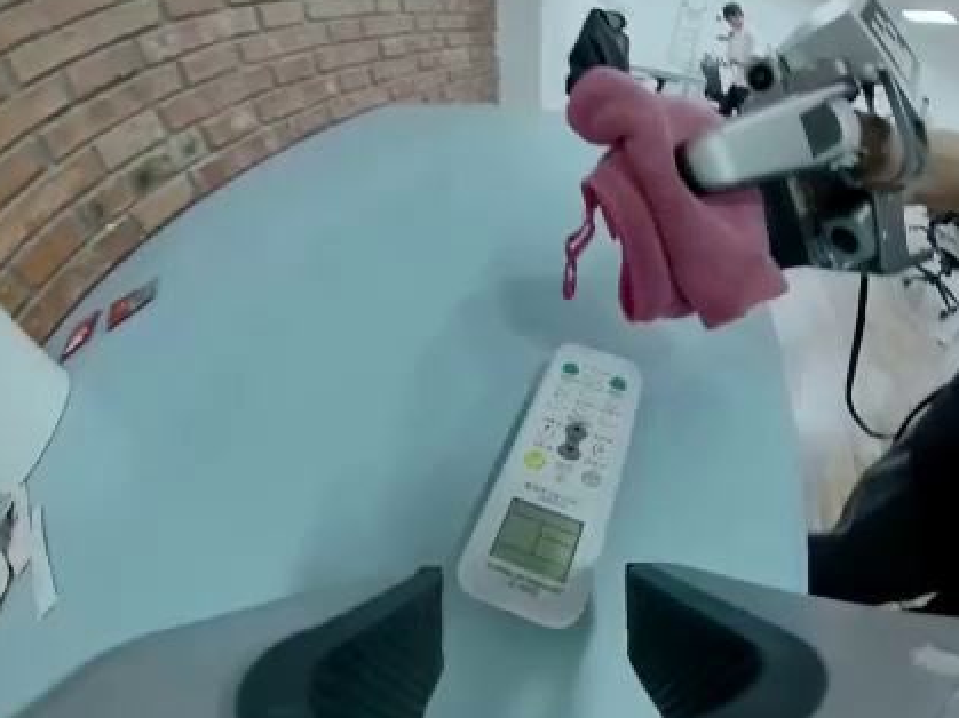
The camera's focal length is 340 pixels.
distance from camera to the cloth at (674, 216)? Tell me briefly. The depth is 118 millimetres.
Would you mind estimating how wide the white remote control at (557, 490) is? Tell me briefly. The white remote control at (557, 490): about 48 millimetres.
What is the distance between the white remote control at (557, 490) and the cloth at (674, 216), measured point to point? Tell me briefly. It comes to 118 millimetres.
